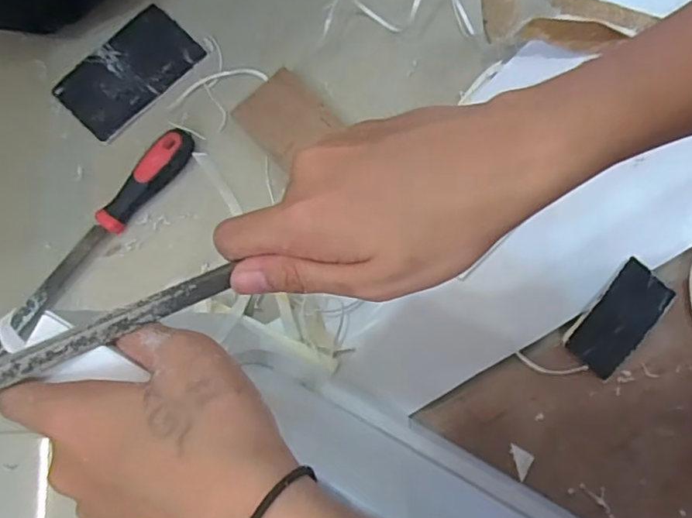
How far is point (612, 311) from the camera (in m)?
0.470
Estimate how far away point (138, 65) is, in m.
0.518
